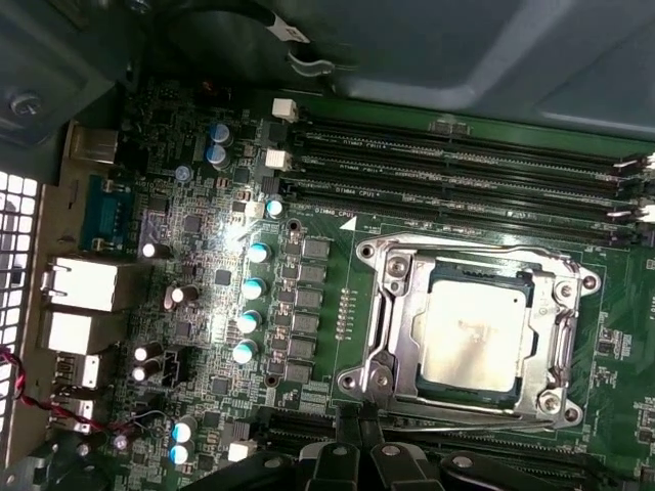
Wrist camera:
Question: Can you tell how far the point at (288,125) is from the camera? Measure in centimeters. Roughly is fine.
Answer: I'd estimate 16 centimetres.

Question: I want the one farther from the camera, the cpu cover at (562,349) or the point at (285,476).
Answer: I'd go with the cpu cover at (562,349).

Question: I need to know: is the point at (386,275) over 12 centimetres from the camera?
Answer: Yes

Question: Give the depth of the point at (93,255) relative to the camera. Measure in centimeters. Roughly is fine.
Answer: 16 centimetres.

